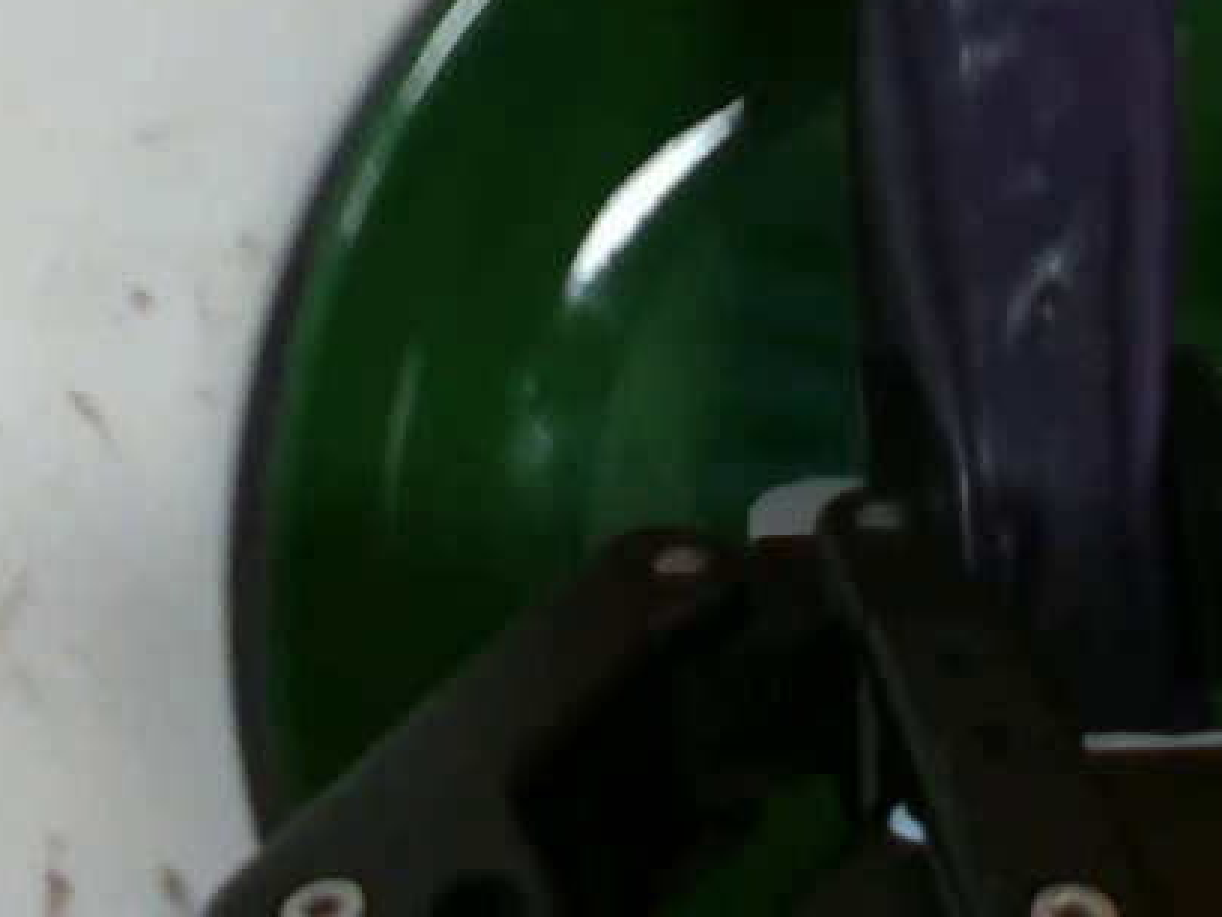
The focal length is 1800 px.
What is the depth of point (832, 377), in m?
0.238
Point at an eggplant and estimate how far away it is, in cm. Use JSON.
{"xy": [1014, 129], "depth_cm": 18.0}
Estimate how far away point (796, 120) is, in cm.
24.7
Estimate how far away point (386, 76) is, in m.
0.222
